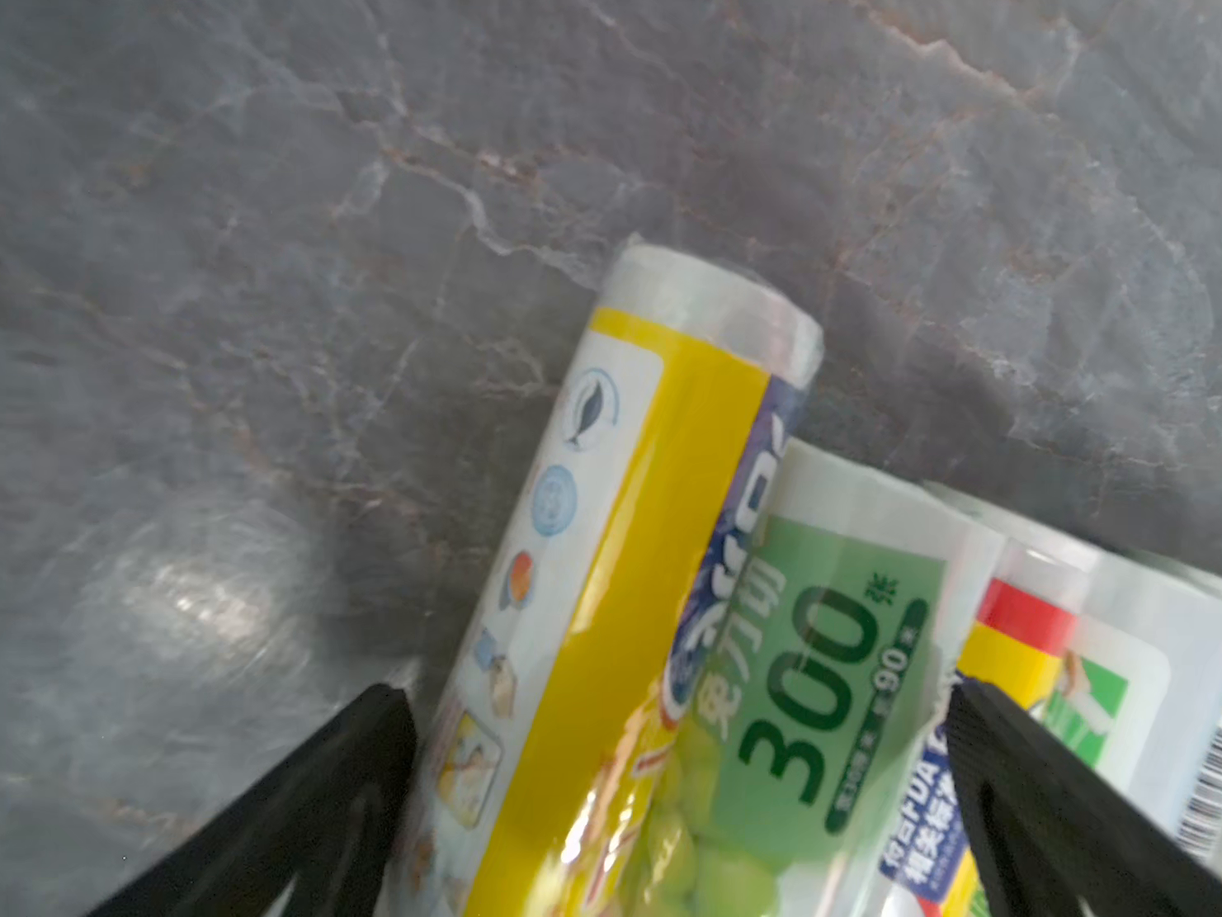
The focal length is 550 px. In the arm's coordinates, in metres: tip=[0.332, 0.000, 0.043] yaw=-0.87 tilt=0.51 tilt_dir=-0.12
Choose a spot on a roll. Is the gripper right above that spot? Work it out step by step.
Roll: at (602, 612)
Going straight down, the gripper lands at: (671, 723)
Error right in the image ≈ -0.015 m
Error up in the image ≈ 0.027 m
Image right, in the arm's axes = (cos(yaw), sin(yaw)) = (cos(-0.87), sin(-0.87)) = (0.645, -0.764)
Image up, in the arm's axes = (-sin(yaw), cos(yaw)) = (0.764, 0.645)
Move = error right × image right + error up × image up = -0.015 × (0.645, -0.764) + 0.027 × (0.764, 0.645) = (0.011, 0.029) m
New position = tip + move = (0.332, 0.000) + (0.011, 0.029) = (0.343, 0.029) m
Length of the move = √(0.011² + 0.029²) = 0.031 m
Lined up (within 0.02 m)? 0.031 ≥ 0.02, so no
